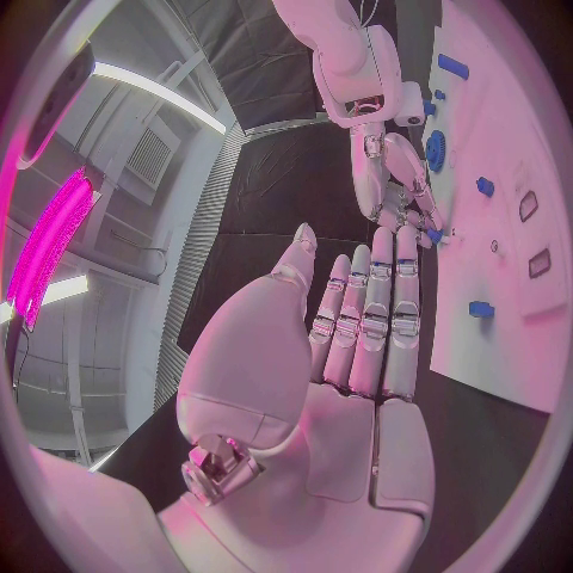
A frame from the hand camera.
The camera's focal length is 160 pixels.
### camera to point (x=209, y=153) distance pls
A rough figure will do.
147 centimetres

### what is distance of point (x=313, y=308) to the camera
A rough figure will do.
73 centimetres

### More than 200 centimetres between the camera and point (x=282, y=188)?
no

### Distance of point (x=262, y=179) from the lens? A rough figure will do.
100 centimetres

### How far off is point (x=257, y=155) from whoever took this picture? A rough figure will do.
107 centimetres

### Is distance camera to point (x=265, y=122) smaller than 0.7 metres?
no

